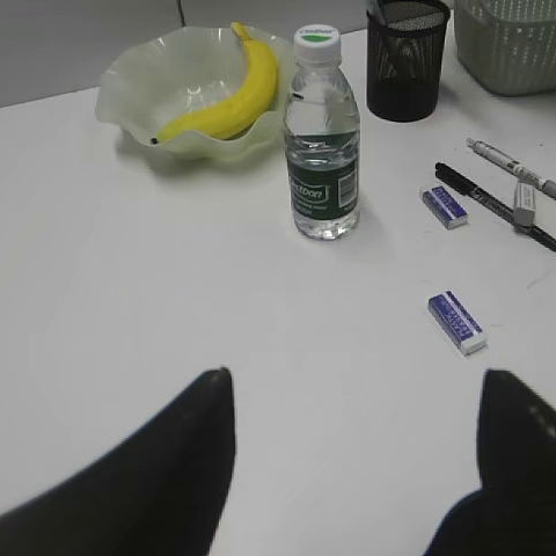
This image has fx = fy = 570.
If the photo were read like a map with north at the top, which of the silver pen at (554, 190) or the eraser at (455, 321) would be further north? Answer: the silver pen
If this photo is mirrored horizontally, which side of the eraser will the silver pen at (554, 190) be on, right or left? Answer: left
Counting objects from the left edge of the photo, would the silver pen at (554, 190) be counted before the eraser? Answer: no
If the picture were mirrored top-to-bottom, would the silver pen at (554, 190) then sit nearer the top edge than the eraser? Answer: no
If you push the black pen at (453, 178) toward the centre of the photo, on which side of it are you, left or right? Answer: right
